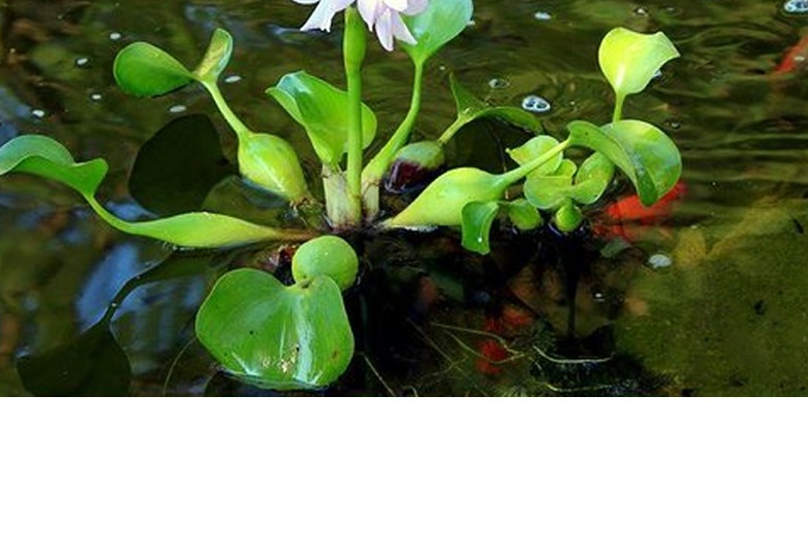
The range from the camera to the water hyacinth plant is 4.2 feet.
